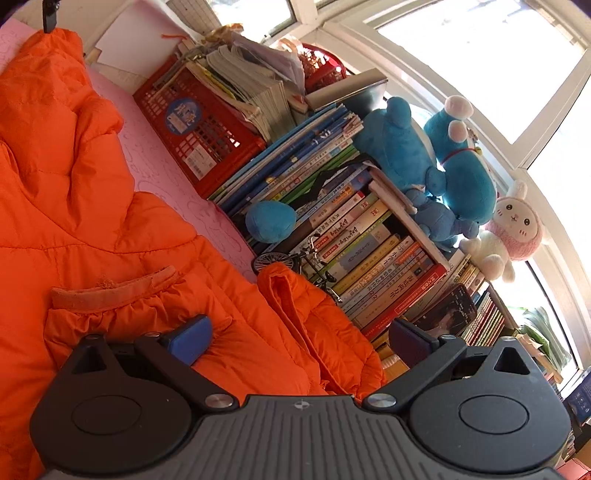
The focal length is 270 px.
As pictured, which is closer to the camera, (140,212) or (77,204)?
(77,204)

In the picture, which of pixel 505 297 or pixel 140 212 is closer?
pixel 140 212

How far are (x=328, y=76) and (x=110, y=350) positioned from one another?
1.795 ft

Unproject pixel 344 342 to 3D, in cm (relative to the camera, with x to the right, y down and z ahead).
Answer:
(5.7, 11.8, 36.0)

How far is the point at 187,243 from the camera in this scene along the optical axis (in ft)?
0.64

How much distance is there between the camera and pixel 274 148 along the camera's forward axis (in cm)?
43.9

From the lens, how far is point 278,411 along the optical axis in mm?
52

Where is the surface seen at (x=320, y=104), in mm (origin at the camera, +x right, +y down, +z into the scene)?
(32, -257, 422)

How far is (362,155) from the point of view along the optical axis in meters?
0.44

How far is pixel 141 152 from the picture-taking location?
31.8 centimetres

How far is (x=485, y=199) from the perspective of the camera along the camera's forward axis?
401mm

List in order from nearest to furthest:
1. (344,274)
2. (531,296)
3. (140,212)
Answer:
(140,212) < (344,274) < (531,296)

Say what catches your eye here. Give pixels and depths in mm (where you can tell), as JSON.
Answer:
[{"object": "small model bicycle", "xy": [296, 262]}, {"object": "loose sleeve", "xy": [318, 318]}, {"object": "white rabbit plush", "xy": [509, 229], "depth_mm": 454}]

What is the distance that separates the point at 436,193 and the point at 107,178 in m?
0.49

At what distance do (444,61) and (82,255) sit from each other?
0.89 metres

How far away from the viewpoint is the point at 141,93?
0.47 meters

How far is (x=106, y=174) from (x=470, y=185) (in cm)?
50.1

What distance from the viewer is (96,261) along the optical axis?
0.11m
